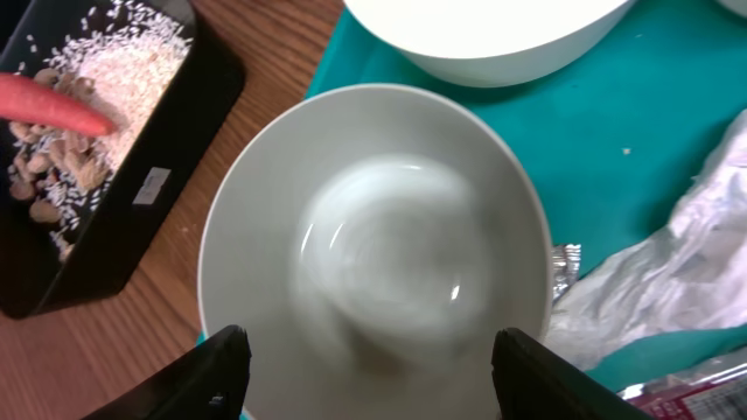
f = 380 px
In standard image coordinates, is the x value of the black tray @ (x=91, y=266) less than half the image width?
yes
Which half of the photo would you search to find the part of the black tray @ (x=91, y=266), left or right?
left
